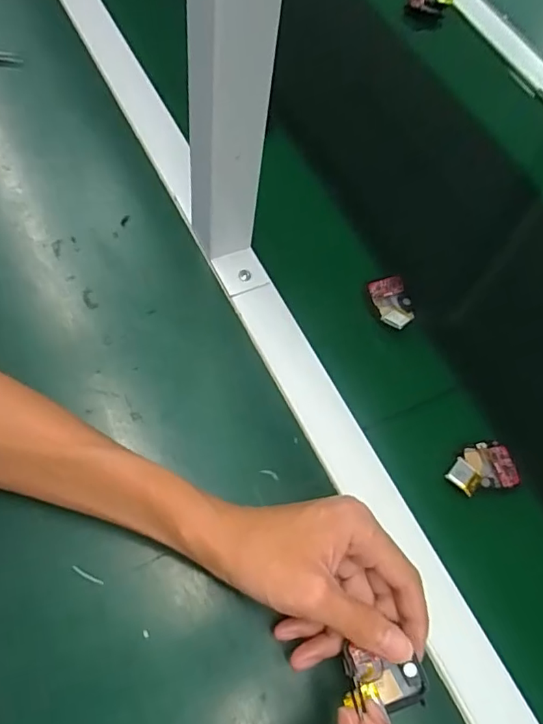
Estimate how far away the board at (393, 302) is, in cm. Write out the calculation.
Edges: (381, 278), (402, 329)
Real span: about 4.7 cm
Apparent span = sqrt((402 - 381)^2 + (329 - 278)^2) = 55 px
Focal length: about 530 px
Depth = focal length * real span / apparent span = 530 * 4.7 / 55 = 45.3 cm
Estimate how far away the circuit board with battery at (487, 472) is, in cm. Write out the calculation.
Edges: (444, 478), (520, 478)
Real span: about 5.6 cm
Apparent span = 520 - 444 = 76 px
Depth = focal length * real span / apparent span = 530 * 5.6 / 76 = 39.1 cm
